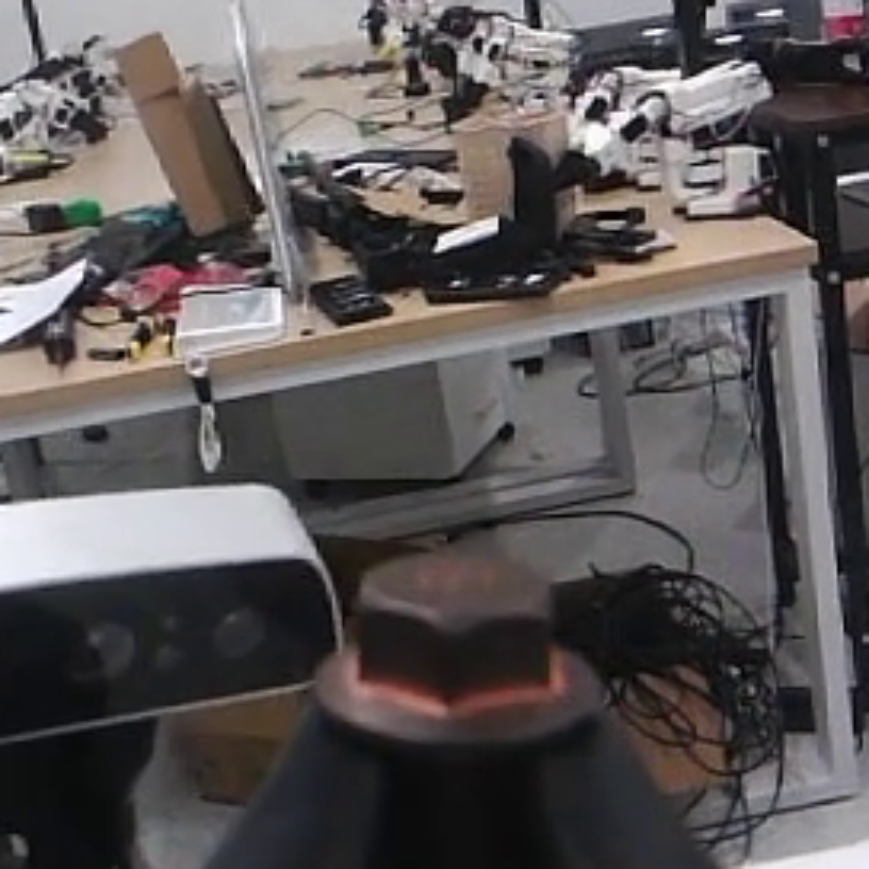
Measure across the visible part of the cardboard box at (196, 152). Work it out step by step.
Physical span ≈ 27.2 cm
Edges: (144, 39), (230, 225)
Span in pixels = √((230 - 144)² + (225 - 39)²) = 205 px
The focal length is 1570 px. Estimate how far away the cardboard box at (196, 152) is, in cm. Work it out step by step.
Distance = focal length · physical span / span in pixels = 1570 · 27.2 / 205 = 208.3 cm
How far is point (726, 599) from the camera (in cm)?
219.7
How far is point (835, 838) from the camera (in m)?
1.93
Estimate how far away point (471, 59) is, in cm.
322.2
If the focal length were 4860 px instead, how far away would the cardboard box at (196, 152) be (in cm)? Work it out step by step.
Distance = focal length · physical span / span in pixels = 4860 · 27.2 / 205 = 644.8 cm
